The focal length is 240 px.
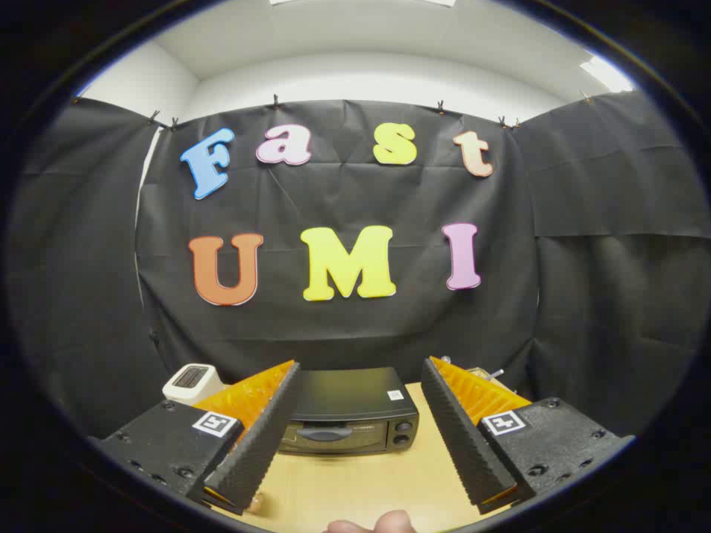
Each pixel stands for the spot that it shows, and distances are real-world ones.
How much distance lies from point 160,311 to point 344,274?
32.33 inches

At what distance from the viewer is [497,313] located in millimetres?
935

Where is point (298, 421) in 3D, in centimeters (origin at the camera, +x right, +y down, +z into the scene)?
(-11.3, 34.3, 36.0)

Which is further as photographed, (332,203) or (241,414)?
(332,203)

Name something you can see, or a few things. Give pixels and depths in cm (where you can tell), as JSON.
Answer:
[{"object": "toaster oven", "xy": [348, 412], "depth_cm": 40.0}, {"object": "pale counter", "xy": [363, 487]}]

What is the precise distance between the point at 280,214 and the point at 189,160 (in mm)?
574

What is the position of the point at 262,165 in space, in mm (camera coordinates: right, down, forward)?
(-380, -475, 847)

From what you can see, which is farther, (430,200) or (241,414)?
(430,200)

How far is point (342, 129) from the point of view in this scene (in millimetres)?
884

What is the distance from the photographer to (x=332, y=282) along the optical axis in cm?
88.6

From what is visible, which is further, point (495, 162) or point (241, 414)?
point (495, 162)

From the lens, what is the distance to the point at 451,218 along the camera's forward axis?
944 millimetres

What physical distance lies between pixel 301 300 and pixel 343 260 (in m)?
0.230

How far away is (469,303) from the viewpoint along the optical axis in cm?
93.5

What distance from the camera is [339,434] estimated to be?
13.23 inches

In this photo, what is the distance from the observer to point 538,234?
92.6 centimetres

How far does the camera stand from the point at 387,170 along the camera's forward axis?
912 mm

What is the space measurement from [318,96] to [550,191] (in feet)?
4.013
